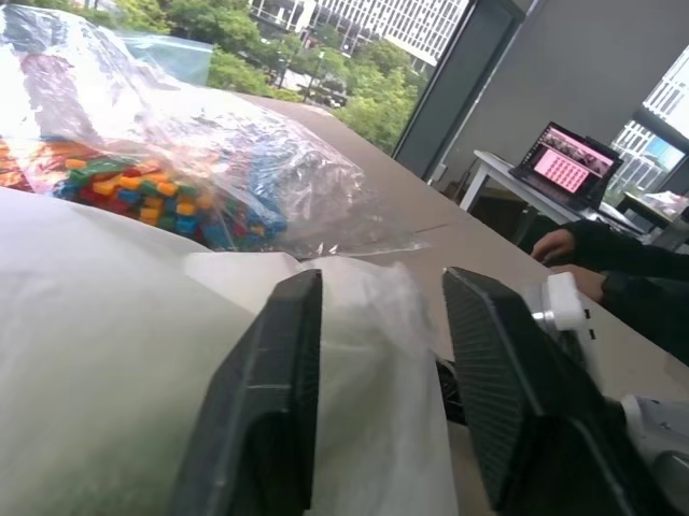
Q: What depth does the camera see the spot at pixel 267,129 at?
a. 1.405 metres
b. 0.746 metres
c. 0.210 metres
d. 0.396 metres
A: d. 0.396 metres
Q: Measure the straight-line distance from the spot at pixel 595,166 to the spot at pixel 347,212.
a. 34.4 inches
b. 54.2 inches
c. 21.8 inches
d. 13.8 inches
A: b. 54.2 inches
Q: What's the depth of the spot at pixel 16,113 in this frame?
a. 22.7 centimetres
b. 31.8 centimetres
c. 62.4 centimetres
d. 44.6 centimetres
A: a. 22.7 centimetres
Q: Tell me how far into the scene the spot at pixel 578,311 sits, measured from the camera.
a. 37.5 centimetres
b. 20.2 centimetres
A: b. 20.2 centimetres
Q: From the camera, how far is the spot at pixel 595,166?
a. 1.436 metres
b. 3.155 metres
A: a. 1.436 metres
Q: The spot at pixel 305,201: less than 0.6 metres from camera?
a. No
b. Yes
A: b. Yes
